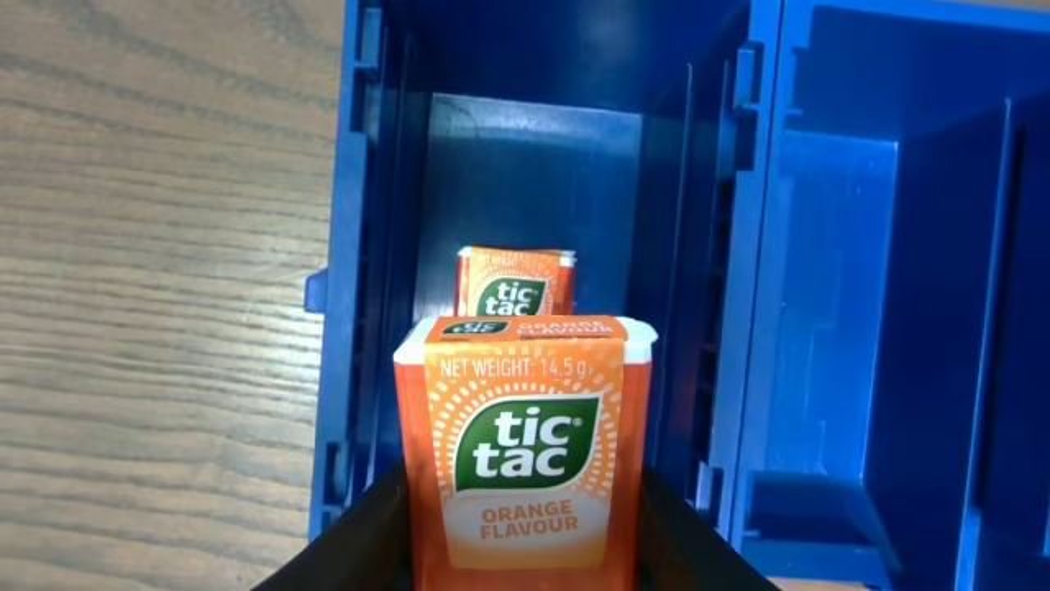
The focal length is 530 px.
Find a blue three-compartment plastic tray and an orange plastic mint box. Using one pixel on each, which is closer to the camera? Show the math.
Blue three-compartment plastic tray: at (778, 155), depth ~ 12.0 cm
Orange plastic mint box: at (522, 388), depth ~ 7.6 cm
Compare the depths: 7.6 < 12.0
Closer: orange plastic mint box
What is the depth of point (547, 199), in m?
0.197
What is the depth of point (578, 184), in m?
0.198
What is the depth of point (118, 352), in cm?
19.7
